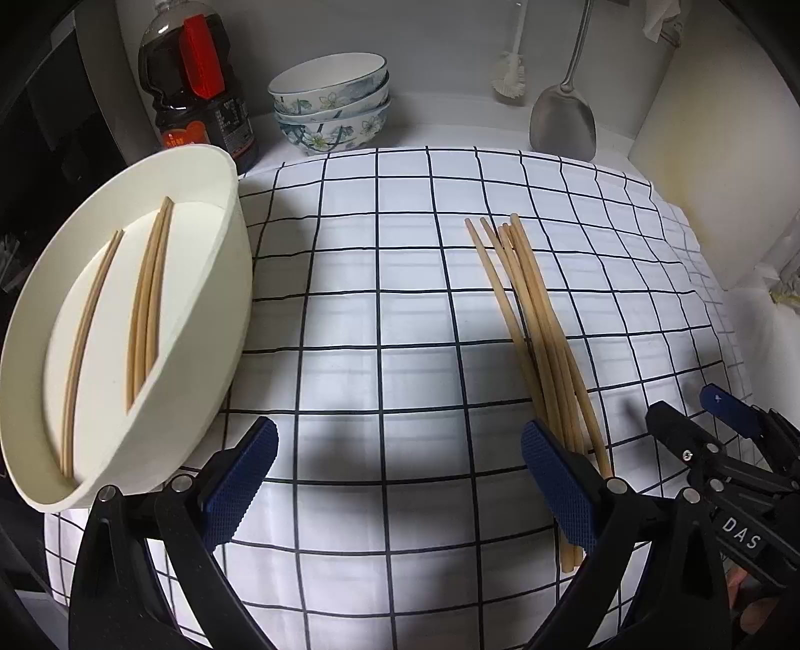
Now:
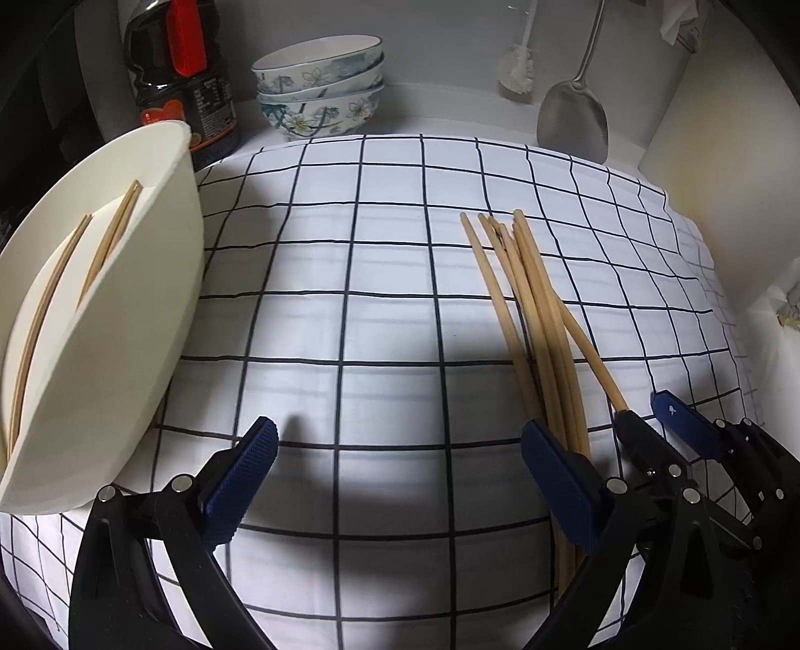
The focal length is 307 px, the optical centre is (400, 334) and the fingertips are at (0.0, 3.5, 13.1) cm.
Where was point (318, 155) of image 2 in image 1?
[338, 170]
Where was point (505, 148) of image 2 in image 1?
[501, 155]
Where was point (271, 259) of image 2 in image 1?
[310, 265]
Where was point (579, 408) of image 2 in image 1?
[570, 390]
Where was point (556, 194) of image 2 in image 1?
[548, 194]
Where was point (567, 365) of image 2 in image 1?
[558, 350]
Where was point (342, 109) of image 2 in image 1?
[356, 127]
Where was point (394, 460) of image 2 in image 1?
[426, 419]
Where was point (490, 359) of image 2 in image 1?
[496, 339]
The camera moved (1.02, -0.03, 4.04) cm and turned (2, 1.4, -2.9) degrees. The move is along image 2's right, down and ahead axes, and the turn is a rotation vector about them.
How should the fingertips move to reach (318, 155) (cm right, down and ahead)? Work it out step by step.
Match in image 1: (338, 170)
Lens distortion: too large to triangulate
Estimated depth ~ 20.5 cm
Right of the camera ~ -6.4 cm
Down from the camera ~ -14.1 cm
From the fingertips = (right, down, depth) - fingertips = (-6.4, -14.1, 20.5) - (0.0, 3.5, 13.1) = (-6.4, -17.6, 7.4) cm
Between the fingers? no
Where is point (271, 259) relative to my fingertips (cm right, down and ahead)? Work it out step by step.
Match in image 1: (310, 265)
Lens distortion: too large to triangulate
Estimated depth ~ 16.7 cm
Right of the camera ~ -7.6 cm
Down from the camera ~ -4.5 cm
From the fingertips = (right, down, depth) - fingertips = (-7.6, -4.5, 16.7) - (0.0, 3.5, 13.1) = (-7.6, -8.0, 3.6) cm
Between the fingers? no
